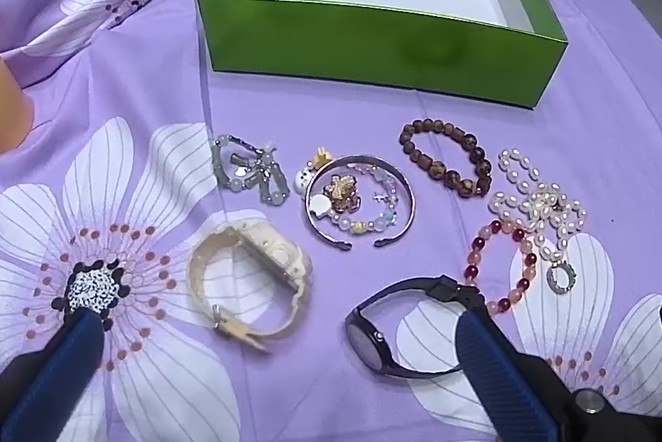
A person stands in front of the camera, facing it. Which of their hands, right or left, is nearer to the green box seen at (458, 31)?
Left.
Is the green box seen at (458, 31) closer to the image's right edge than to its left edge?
Yes.
